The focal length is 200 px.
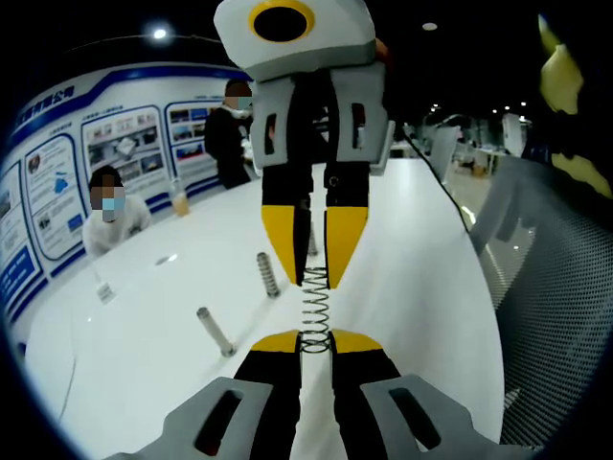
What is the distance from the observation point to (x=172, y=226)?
2.153ft

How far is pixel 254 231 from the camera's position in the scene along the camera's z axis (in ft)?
1.481

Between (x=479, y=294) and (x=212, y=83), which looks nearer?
(x=479, y=294)

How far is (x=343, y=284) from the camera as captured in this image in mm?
241

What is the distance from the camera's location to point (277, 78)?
0.095 m

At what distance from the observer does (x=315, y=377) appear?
13.6 cm

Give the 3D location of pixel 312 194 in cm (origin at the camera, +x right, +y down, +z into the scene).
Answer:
(0.6, -14.2, 69.1)

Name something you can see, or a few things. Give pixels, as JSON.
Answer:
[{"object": "spring", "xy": [316, 308]}]

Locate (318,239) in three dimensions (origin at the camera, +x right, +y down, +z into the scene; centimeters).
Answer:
(1.3, 0.7, 36.4)

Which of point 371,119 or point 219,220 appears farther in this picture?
point 219,220

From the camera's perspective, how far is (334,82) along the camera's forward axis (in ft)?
0.289

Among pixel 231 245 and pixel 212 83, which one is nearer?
pixel 231 245

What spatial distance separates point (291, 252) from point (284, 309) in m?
0.132

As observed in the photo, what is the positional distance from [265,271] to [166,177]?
7.141 feet

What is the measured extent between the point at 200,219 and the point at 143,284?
388mm

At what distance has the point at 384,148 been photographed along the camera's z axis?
0.291 feet

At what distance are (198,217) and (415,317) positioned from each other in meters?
0.769

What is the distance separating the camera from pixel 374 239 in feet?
1.087
